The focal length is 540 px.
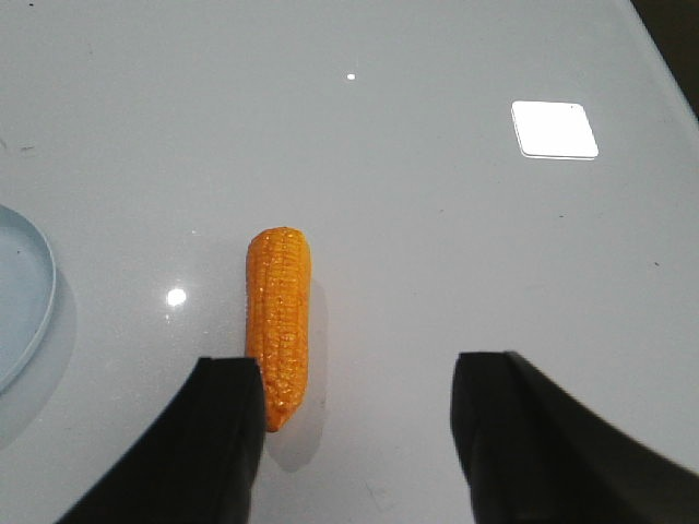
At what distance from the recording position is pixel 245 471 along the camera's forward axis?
92 mm

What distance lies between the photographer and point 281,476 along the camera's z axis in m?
0.315

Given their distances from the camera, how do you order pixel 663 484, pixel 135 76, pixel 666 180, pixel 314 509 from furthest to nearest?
pixel 135 76 → pixel 666 180 → pixel 314 509 → pixel 663 484

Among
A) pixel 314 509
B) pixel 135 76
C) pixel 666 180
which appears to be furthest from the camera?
pixel 135 76

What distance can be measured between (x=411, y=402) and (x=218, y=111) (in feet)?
1.021

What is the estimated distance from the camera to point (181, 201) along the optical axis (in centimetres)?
43.0

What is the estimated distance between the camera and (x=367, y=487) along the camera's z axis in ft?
1.029

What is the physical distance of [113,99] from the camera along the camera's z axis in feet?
1.622

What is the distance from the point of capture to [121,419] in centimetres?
32.9

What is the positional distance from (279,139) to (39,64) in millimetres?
249

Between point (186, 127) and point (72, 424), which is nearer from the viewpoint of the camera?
point (72, 424)

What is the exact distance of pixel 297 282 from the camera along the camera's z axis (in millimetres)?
346

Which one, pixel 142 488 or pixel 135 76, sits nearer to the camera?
pixel 142 488

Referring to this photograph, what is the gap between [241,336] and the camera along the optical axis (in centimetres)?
36.4

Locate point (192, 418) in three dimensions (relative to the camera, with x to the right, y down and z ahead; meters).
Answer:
(-0.026, 0.029, 0.092)

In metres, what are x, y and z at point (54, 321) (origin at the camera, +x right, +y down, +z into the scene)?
(-0.196, 0.048, 0.364)

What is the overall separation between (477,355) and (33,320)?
344mm

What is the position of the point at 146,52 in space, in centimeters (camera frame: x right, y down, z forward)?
(-19.8, -19.5, 53.8)

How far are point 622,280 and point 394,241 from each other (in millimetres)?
173

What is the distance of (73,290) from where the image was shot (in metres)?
0.378

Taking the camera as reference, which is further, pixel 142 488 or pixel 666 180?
pixel 666 180

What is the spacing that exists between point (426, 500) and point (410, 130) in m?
0.312

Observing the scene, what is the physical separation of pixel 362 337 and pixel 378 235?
0.090 metres
